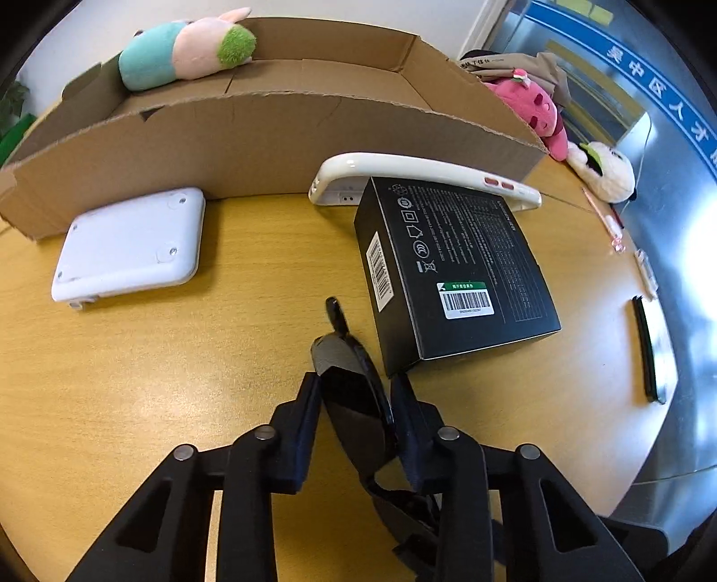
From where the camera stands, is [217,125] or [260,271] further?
[260,271]

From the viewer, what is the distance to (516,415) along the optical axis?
0.471ft

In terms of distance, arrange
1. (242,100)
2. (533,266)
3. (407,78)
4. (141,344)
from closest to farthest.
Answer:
1. (242,100)
2. (141,344)
3. (533,266)
4. (407,78)

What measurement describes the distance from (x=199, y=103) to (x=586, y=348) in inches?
12.87

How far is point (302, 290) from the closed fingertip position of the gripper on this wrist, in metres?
0.06

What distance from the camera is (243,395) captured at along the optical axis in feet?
0.39

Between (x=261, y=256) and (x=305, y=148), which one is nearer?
(x=305, y=148)

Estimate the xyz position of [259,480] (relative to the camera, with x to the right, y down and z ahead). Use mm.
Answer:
(-24, 43, 57)

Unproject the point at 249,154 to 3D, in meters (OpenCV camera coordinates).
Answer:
(-0.056, -0.082, 0.122)

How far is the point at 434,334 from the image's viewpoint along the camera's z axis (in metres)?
0.10

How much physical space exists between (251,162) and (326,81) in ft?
0.79

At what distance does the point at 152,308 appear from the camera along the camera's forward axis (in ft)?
0.40

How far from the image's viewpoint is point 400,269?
11.3 cm

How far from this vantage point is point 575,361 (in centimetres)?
17.5

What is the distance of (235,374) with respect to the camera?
120mm

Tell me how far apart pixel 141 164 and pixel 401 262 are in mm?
147

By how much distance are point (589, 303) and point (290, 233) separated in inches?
11.57

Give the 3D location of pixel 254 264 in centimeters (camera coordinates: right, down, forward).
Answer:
(-5.6, -2.5, 14.5)

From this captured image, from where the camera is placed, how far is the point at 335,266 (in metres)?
0.16

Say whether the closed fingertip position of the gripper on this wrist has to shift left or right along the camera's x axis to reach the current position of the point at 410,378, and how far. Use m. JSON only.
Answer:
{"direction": "right", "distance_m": 0.030}

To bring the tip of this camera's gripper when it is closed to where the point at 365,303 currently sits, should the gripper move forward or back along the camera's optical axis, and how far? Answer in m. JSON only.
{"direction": "forward", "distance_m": 0.020}

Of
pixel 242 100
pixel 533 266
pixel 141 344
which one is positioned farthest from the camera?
pixel 533 266

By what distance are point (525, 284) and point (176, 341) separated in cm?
18.6

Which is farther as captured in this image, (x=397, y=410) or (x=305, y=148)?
(x=305, y=148)

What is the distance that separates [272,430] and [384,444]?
0.137 feet

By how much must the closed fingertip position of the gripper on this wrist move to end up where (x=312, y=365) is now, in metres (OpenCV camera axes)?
(-0.020, -0.007, 0.000)

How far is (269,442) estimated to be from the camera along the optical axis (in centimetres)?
7.2
